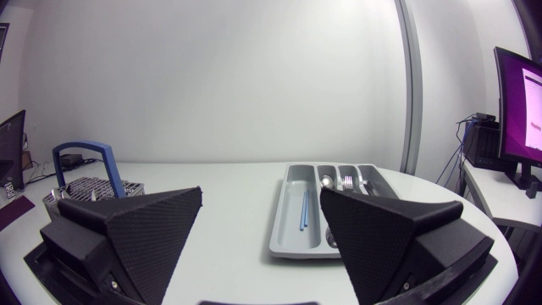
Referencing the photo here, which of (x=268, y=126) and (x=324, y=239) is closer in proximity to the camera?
(x=324, y=239)

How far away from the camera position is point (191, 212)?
9.6 cm

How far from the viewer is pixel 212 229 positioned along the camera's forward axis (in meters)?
0.365

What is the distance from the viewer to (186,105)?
771 millimetres

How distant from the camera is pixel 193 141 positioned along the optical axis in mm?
807

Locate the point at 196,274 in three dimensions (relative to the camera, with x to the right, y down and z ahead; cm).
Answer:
(-10.6, 20.8, 24.0)

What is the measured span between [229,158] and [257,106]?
253 mm

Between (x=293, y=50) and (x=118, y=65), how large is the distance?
33.87 inches

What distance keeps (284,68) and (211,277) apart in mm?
734

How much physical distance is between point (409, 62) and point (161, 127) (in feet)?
3.483

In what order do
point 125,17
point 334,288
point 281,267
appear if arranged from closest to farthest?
point 334,288
point 281,267
point 125,17

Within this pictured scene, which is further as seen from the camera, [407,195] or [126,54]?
[126,54]

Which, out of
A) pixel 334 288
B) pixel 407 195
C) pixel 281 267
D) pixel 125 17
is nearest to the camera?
pixel 334 288

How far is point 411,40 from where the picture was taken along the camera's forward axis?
467 mm

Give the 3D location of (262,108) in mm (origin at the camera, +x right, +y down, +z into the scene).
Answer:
(-1, -138, 777)

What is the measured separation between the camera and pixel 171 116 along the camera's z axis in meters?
0.781

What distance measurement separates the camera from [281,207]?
36.6cm

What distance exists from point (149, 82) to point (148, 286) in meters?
0.904

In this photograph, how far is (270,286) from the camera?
8.72 inches

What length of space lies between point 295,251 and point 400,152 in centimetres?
88.0

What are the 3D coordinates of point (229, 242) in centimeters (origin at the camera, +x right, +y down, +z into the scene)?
(-6.4, 18.8, 32.5)

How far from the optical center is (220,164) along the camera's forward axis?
786 millimetres
